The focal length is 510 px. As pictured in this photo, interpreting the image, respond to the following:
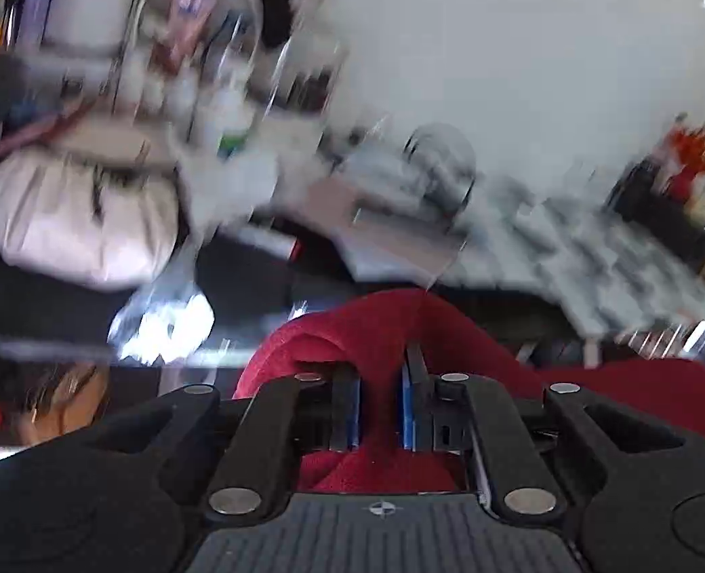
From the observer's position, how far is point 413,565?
5.2 centimetres

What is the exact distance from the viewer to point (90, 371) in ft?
2.460

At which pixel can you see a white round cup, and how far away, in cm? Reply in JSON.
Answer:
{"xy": [91, 12], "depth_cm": 51.9}

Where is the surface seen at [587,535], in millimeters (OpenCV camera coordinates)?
(28, 32, 52)

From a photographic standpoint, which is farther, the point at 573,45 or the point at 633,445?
the point at 573,45

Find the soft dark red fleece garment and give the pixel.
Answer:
(419, 334)

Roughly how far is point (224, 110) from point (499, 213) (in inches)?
25.56

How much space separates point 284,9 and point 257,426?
73.5 centimetres

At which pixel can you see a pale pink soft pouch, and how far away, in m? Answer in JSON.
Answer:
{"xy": [80, 226], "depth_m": 0.402}

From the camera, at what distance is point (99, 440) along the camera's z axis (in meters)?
0.076

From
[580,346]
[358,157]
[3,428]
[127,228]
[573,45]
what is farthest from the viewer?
[573,45]

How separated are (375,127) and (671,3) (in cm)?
102.8

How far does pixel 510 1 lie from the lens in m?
0.947

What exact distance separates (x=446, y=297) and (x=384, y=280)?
86mm

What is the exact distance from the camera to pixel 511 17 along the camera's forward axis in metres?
0.978

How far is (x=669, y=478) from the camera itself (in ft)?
0.193

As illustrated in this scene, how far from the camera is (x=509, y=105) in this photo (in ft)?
3.722

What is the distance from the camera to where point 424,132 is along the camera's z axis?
1093 mm

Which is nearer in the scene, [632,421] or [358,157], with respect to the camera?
[632,421]

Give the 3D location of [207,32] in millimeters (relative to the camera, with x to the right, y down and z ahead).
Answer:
(-237, -398, 709)
